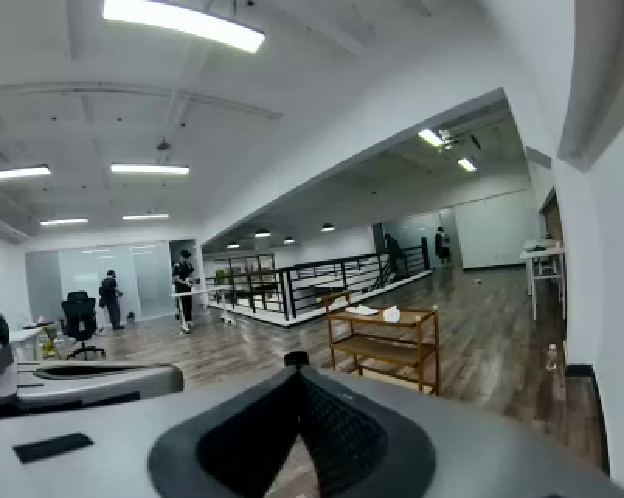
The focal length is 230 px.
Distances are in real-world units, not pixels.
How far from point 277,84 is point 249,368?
138.81 inches

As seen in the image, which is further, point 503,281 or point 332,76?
point 503,281

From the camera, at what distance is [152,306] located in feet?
17.677

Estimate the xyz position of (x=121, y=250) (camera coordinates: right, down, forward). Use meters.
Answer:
(-5.068, 0.016, 5.201)

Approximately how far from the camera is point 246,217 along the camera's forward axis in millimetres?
4732

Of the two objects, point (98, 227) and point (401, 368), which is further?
point (98, 227)

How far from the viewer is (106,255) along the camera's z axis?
498.8 cm

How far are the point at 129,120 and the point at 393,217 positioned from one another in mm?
5978

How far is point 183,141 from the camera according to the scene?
3844 millimetres

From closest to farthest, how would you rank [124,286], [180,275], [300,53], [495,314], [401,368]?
[401,368] < [300,53] < [495,314] < [180,275] < [124,286]

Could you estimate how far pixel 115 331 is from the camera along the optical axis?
4.410 meters

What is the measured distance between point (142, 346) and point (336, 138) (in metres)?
4.401

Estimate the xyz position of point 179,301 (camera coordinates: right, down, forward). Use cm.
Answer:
(-263.3, 104.7, 420.7)

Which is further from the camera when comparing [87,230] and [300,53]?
[87,230]

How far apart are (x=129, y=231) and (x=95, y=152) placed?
2.626 m

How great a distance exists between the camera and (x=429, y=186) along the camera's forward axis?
624.2cm

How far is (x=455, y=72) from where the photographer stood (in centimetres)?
154.8

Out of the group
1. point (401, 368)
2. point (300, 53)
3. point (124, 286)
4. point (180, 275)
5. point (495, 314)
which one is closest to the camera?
point (401, 368)

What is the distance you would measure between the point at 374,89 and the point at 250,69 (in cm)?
148.7

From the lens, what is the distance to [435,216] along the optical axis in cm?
597.3

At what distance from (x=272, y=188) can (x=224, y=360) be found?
2.689 m

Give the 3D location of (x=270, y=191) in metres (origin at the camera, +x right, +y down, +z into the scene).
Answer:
(-0.685, -0.965, 3.838)

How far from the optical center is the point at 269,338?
10.872ft
